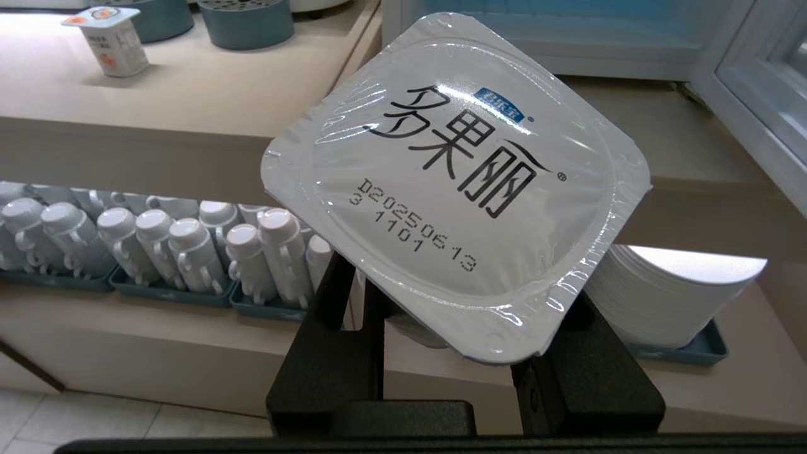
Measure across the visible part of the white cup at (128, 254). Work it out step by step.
Real span ≈ 16.4 cm
Edges: (109, 209), (142, 285)
Span in pixels = √((142 - 109)² + (285 - 209)²) = 83 px
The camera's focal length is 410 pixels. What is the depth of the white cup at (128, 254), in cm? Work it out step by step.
Depth = focal length × real span / span in pixels = 410 × 16.4 / 83 = 81.0 cm
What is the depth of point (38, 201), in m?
0.819
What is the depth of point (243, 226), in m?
0.752
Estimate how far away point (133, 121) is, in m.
0.420
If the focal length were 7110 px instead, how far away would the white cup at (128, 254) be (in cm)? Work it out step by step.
Depth = focal length × real span / span in pixels = 7110 × 16.4 / 83 = 1404.9 cm
